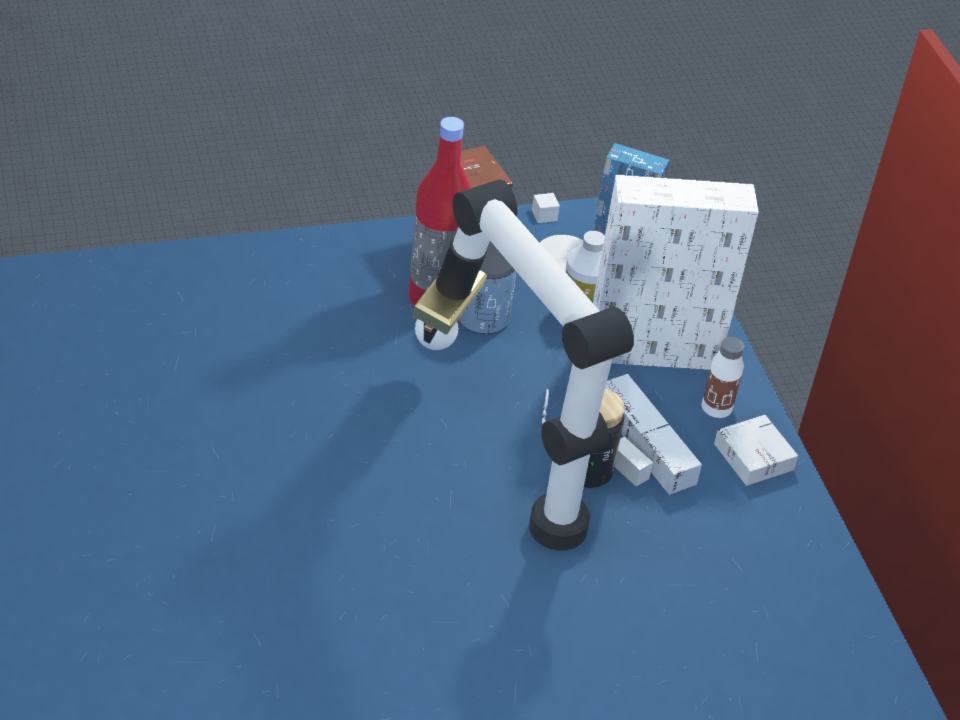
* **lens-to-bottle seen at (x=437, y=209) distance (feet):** 8.1
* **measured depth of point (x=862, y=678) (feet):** 7.2
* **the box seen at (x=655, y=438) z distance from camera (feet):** 7.9
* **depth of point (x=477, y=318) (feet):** 8.3
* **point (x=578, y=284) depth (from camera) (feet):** 8.4
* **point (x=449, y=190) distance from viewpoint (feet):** 8.0
